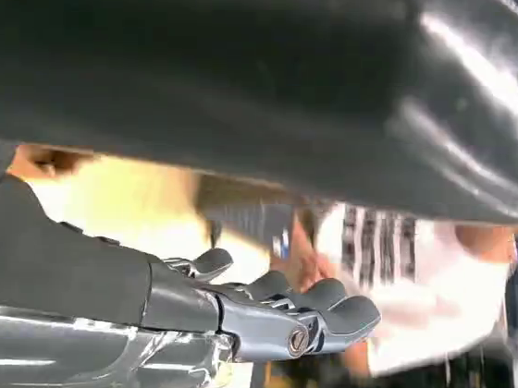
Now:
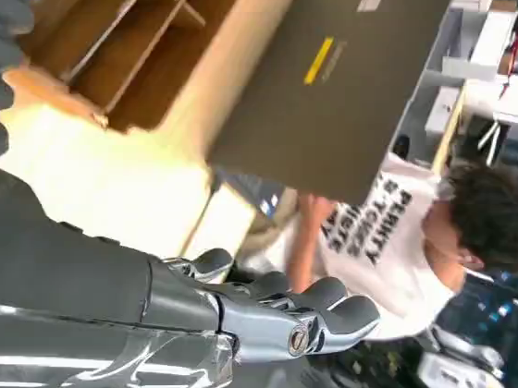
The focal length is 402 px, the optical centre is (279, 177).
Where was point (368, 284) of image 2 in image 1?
[418, 301]
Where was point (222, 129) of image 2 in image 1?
[204, 176]
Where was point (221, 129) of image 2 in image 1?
[203, 176]
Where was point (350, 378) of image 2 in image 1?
out of view
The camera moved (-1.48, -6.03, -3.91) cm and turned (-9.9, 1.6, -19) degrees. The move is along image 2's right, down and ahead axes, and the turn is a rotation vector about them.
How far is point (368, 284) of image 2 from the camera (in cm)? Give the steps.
In image 1: (418, 301)
Lens distortion: small
Without the rotation = (418, 301) rotated by (9.9, -1.6, 19) degrees = (366, 263)
Shift in y = 263 − 284 = -21 px
Pixels from centre = 263 − 177 = 86 px
Depth = (focal length × move down − pixels from centre × move ahead) / shift = (402 × (-6.03) − 86 × (-3.91)) / (-21) = (-2424.06 − (-336.26)) / (-21) = -2087.8 / (-21) = 99.4 cm
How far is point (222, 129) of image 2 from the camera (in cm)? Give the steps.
In image 1: (204, 176)
Lens distortion: small
Without the rotation = (204, 176) rotated by (9.9, -1.6, 19) degrees = (207, 80)
Shift in y = 80 − 129 = -49 px
Pixels from centre = 80 − 177 = -97 px
Depth = (focal length × move down − pixels from centre × move ahead) / shift = (402 × (-6.03) − (-97) × (-3.91)) / (-49) = (-2424.06 − 379.27) / (-49) = -2803.33 / (-49) = 57.2 cm
